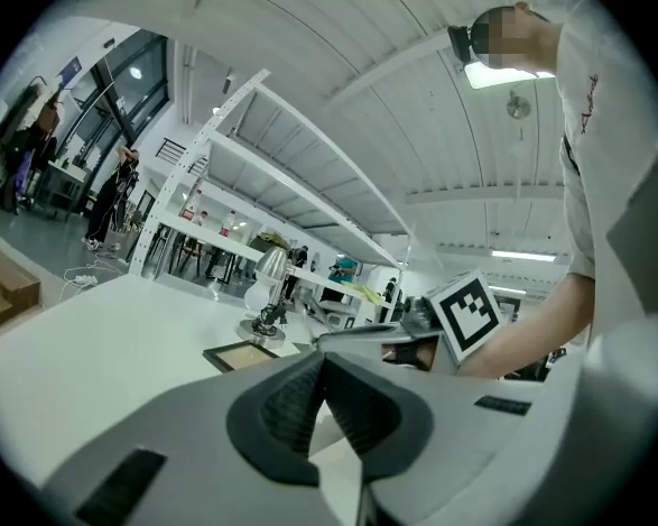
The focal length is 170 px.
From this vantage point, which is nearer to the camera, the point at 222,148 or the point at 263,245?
the point at 222,148

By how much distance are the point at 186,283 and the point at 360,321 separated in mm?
1859

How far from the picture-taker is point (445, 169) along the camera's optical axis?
5.975 feet

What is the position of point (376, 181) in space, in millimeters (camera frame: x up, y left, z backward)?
(1196, -687, -2290)

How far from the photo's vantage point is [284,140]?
1030mm

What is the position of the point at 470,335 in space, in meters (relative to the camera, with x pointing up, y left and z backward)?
(-0.063, -0.123, -0.116)

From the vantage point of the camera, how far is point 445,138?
55.47 inches

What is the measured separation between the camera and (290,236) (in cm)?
451.6

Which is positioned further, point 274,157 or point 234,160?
point 274,157

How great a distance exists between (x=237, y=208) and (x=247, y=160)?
4.66 metres

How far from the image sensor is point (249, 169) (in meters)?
0.80

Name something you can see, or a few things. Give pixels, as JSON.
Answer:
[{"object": "white wedge", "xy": [337, 474]}]

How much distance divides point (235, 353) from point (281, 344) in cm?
17.6

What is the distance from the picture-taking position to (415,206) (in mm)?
2597

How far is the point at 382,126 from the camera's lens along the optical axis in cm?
158.9

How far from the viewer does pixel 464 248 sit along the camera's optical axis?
3356mm

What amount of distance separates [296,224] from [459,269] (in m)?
4.81

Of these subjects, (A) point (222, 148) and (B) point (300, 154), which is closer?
(A) point (222, 148)
